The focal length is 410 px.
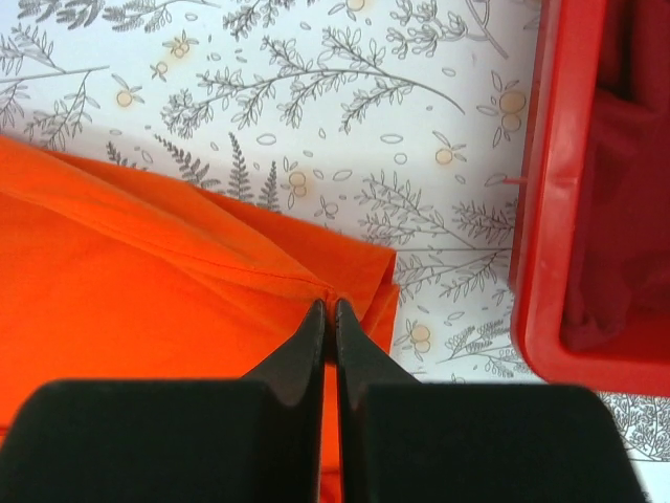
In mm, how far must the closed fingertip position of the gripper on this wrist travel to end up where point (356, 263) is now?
66

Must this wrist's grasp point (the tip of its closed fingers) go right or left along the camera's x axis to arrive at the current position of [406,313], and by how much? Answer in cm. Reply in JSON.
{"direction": "right", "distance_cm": 4.1}

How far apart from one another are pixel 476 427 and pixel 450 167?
0.651ft

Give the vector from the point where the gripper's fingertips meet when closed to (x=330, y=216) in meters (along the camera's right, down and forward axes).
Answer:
(-0.001, -0.041, 0.076)

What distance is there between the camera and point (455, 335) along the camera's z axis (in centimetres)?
23.0

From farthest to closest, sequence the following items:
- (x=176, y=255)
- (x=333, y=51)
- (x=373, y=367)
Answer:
(x=333, y=51) → (x=176, y=255) → (x=373, y=367)

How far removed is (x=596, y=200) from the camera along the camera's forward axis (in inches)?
7.35

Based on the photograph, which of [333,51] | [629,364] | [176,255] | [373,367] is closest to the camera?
[373,367]

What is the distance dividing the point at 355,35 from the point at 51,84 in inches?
6.72

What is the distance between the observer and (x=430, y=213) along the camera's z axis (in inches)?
8.64

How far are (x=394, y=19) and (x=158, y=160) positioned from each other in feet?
0.479

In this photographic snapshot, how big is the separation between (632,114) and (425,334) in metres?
0.140

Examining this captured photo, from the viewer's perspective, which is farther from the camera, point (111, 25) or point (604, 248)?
point (111, 25)

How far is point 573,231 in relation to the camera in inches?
5.49

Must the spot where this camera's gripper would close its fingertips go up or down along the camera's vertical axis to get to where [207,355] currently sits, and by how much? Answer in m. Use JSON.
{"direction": "down", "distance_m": 0.031}

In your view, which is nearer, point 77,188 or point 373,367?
point 373,367

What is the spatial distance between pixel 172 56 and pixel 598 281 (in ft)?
0.773

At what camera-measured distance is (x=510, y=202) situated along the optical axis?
21.4cm

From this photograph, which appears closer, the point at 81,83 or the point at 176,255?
the point at 176,255

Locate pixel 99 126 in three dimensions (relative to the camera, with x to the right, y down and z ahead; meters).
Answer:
(-0.132, -0.073, 0.229)

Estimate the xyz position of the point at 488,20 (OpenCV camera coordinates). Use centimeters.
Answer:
(7.5, -11.6, 20.0)

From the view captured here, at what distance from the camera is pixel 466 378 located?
9.20 inches

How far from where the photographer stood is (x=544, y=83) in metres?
0.140

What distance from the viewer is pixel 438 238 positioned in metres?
0.221

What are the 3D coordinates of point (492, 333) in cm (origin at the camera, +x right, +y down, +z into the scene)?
(8.7, 4.3, 22.8)

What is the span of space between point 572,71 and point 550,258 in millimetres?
61

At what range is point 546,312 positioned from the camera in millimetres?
145
